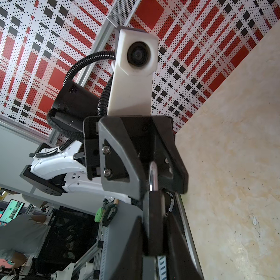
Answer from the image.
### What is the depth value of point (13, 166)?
roughly 79.8 cm

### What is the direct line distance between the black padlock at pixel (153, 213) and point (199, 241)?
roughly 38.3 cm

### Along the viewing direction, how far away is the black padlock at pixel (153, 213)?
roughly 8.1 cm

